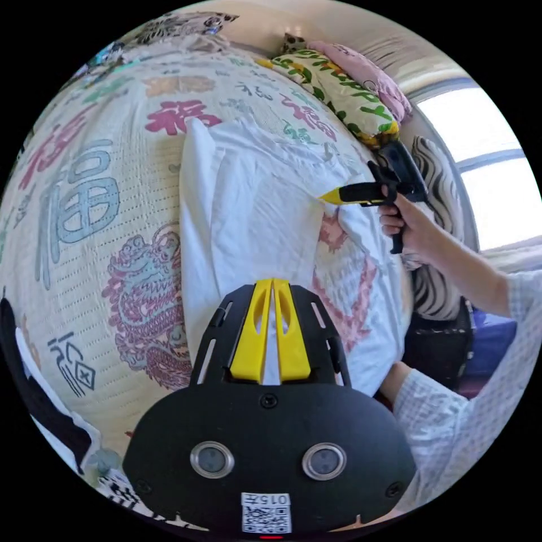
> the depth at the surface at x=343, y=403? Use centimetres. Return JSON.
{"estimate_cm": 4.3}
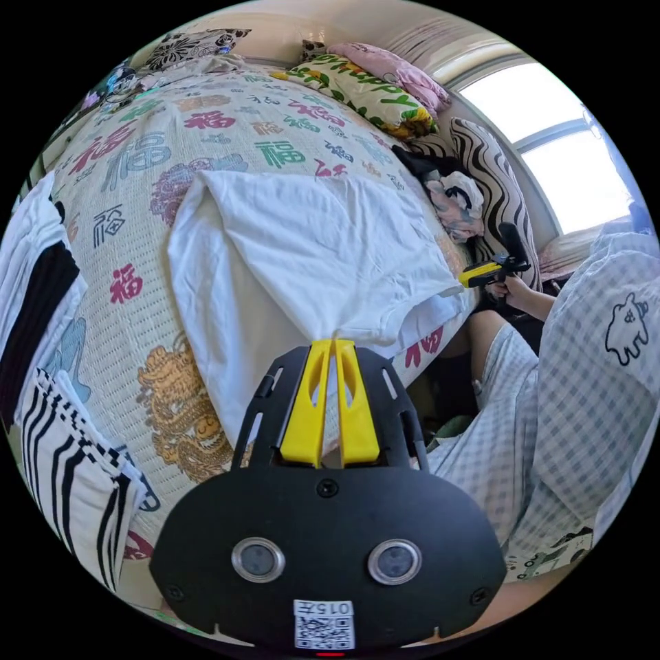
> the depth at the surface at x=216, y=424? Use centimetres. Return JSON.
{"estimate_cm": 19.3}
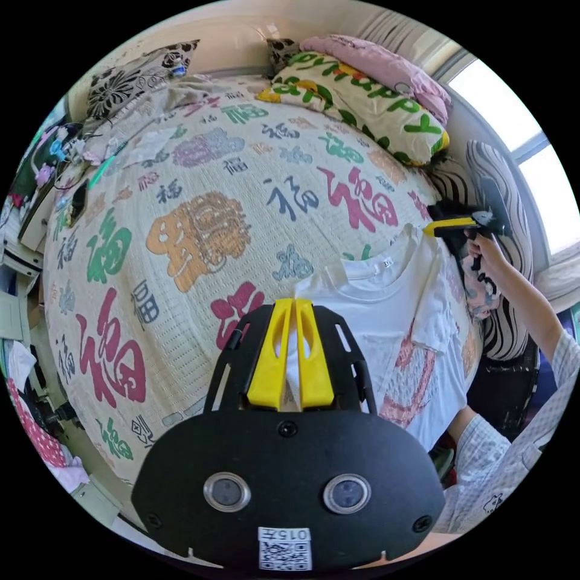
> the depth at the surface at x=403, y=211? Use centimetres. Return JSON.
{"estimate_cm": 46.2}
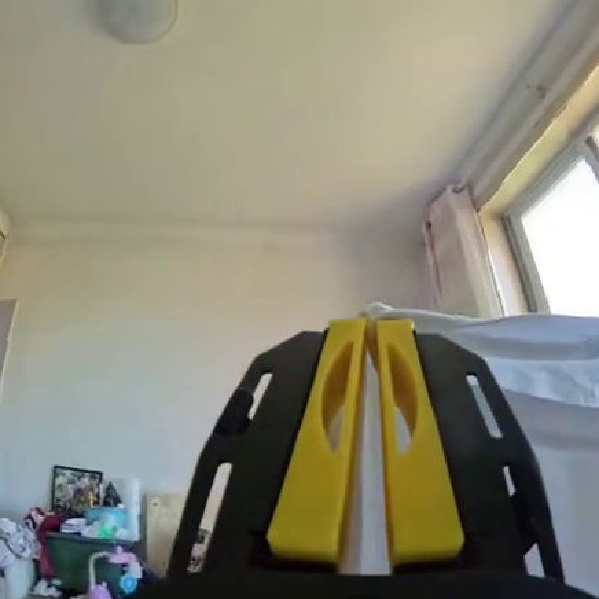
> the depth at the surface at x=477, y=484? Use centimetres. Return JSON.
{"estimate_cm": 6.4}
